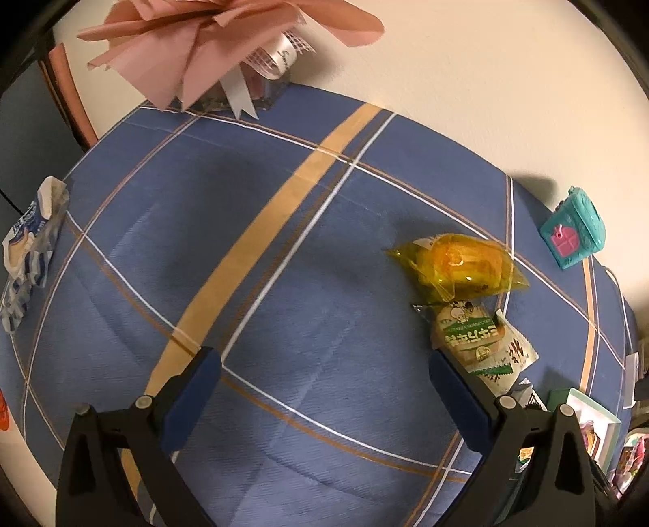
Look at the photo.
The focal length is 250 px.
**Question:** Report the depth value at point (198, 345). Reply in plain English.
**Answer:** The distance between the lens and point (198, 345) is 0.163m.

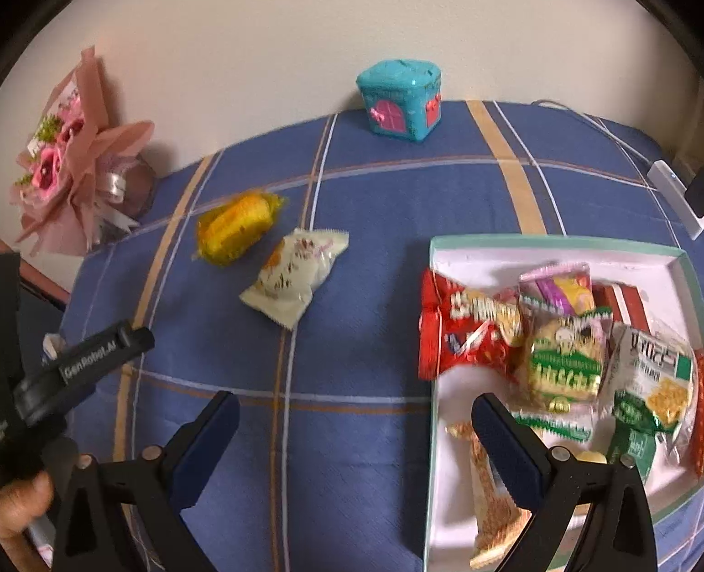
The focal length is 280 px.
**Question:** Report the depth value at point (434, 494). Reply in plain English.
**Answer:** The distance between the lens and point (434, 494) is 0.128m.

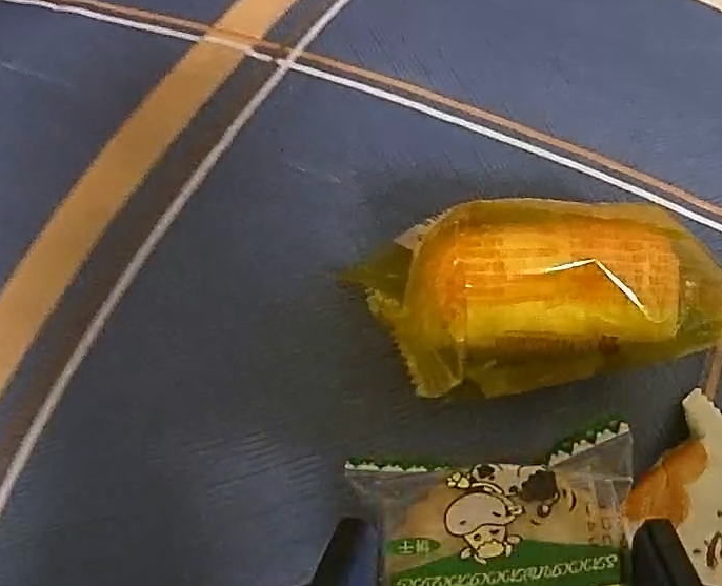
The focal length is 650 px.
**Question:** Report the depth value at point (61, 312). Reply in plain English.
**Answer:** The distance between the lens and point (61, 312) is 0.203m.

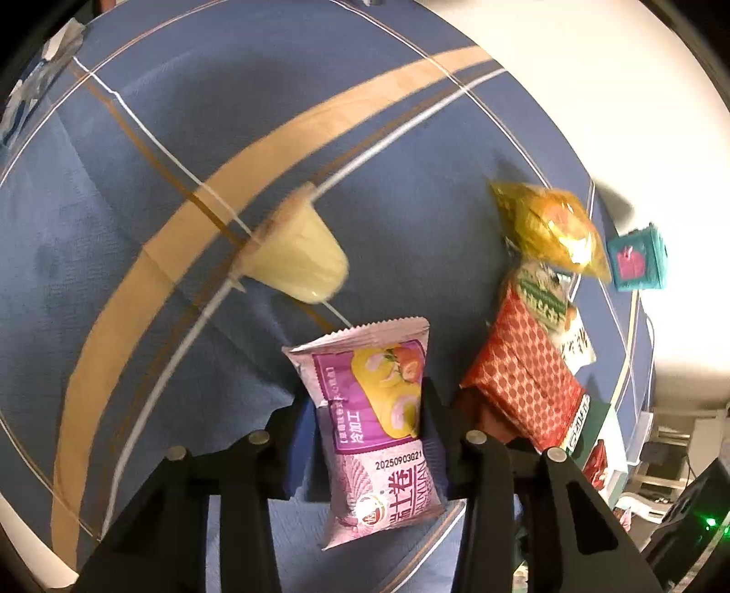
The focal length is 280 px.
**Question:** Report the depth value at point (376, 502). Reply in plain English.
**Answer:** The distance between the lens and point (376, 502) is 0.089m.

